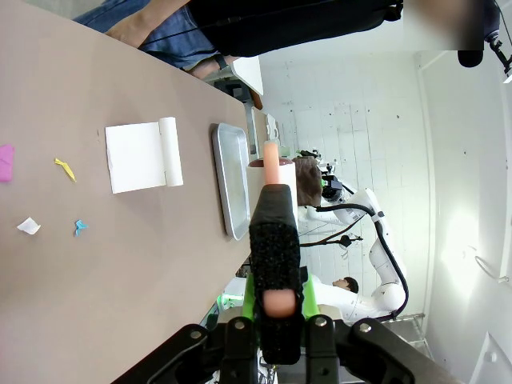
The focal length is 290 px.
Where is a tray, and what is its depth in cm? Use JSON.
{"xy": [230, 139], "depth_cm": 96.5}
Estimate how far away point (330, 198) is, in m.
1.084
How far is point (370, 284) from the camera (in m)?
3.577
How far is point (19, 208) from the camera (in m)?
0.242
